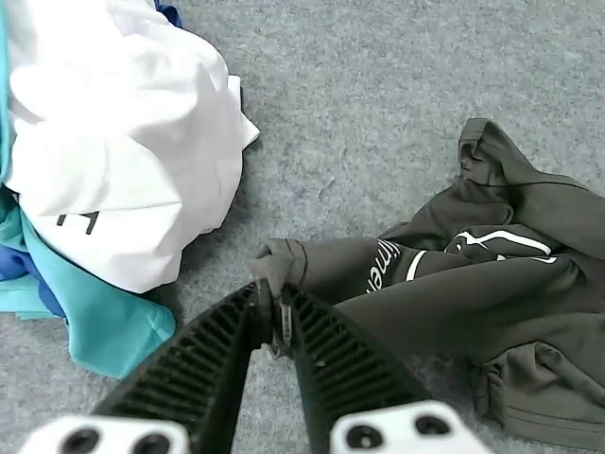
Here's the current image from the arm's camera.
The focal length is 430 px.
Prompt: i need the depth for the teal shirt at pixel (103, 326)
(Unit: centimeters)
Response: 26.9 cm

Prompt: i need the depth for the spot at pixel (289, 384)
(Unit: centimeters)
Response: 32.2 cm

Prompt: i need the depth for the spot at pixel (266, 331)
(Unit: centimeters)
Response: 12.2 cm

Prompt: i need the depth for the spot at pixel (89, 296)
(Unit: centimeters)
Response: 25.1 cm

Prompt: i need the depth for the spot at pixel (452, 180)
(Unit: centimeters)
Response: 34.7 cm

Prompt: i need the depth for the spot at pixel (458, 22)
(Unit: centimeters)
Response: 39.3 cm

